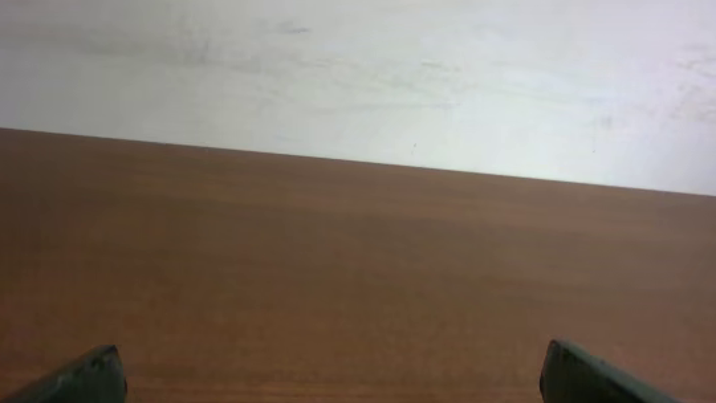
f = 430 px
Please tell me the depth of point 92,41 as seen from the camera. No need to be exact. 54 centimeters
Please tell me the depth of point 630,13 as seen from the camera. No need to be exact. 56 centimeters
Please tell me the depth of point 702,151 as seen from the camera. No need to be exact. 66 centimeters
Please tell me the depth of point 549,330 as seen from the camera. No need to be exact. 37 centimeters
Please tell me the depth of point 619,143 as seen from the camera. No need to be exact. 64 centimeters
